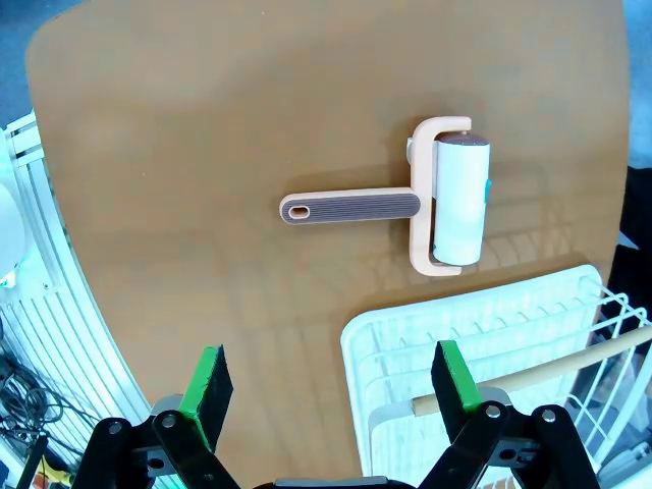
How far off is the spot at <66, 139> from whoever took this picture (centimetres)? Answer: I'd estimate 26.5 centimetres.
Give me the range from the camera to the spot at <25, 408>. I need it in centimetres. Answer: Close to 46.3 centimetres.
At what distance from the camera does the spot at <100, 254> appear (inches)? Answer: Its depth is about 12.3 inches.
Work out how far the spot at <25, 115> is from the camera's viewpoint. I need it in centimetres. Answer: It's roughly 31.2 centimetres from the lens.
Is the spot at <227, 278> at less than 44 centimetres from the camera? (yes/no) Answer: yes
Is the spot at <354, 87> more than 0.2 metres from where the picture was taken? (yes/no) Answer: yes
